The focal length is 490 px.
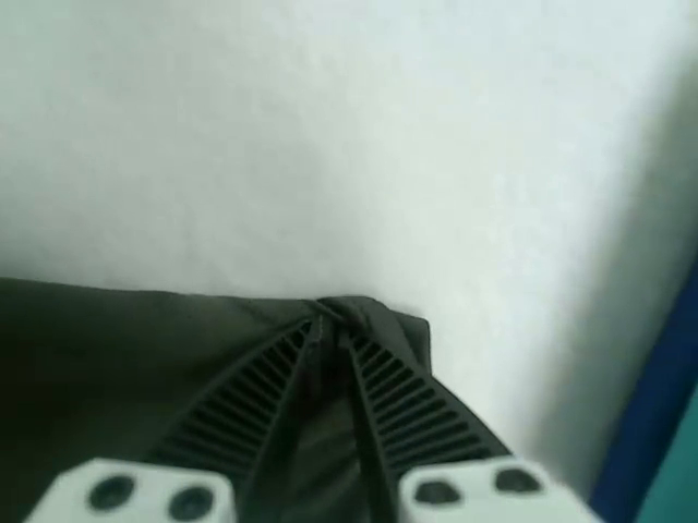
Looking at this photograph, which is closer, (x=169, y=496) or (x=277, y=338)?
(x=169, y=496)

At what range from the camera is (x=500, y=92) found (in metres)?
0.108

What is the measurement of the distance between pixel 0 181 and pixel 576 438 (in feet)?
0.501

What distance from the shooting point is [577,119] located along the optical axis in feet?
0.359

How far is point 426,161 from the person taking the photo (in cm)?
11.1

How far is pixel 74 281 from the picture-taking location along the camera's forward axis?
0.117m

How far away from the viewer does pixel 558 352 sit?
4.81 inches

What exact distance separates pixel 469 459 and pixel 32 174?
4.36 inches

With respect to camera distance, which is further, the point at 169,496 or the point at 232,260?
the point at 232,260

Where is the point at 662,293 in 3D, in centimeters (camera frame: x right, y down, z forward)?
(7.2, 0.8, 11.8)

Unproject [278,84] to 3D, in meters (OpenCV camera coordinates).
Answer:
(-0.018, -0.039, 0.108)

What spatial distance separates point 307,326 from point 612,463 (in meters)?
0.081

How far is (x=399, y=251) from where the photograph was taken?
11.6 centimetres

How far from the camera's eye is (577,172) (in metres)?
0.112

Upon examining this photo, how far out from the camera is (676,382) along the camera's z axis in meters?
0.106

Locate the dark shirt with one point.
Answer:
(132,339)

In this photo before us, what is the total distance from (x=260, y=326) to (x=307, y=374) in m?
0.018
